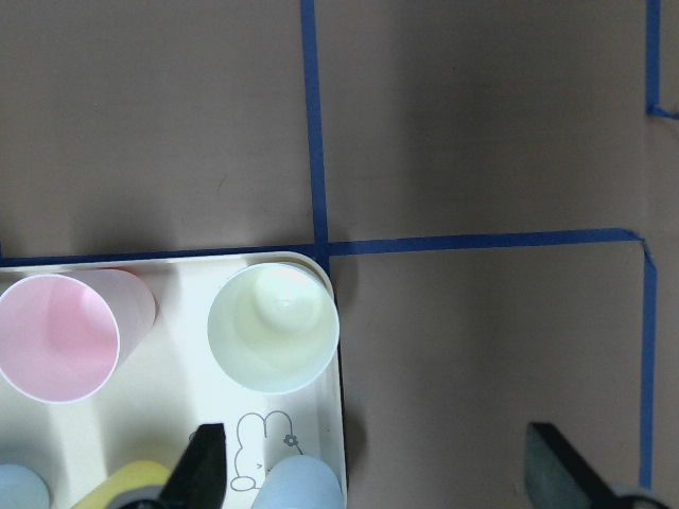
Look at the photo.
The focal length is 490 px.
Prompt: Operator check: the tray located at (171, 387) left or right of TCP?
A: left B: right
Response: A

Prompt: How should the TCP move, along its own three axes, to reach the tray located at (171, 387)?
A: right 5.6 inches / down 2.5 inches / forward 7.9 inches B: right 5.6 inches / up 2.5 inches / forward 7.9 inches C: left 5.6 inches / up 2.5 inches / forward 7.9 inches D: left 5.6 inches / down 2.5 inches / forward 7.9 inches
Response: D

